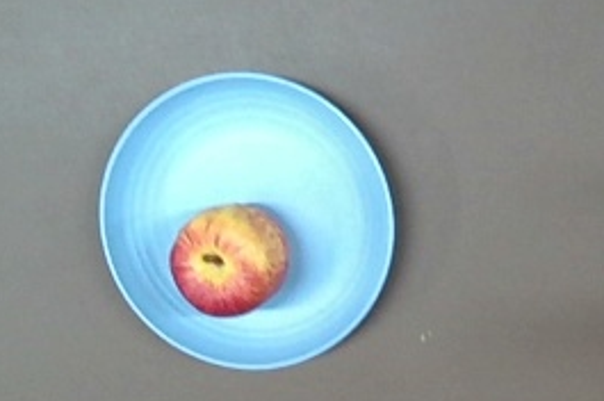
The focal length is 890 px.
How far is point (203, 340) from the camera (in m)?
0.62
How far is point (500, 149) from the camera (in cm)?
59.6
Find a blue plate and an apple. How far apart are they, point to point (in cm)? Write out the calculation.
Blue plate: at (219, 140), depth ~ 60.1 cm
Apple: at (229, 254), depth ~ 55.7 cm
Difference in the image plane ~ 8.1 cm
Depth difference = 60.1 - 55.7 = 4.4 cm
Distance = sqrt(difference in the image plane**2 + depth difference**2) = sqrt(8.1**2 + 4.4**2) = 9.2 cm
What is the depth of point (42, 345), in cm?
64.6
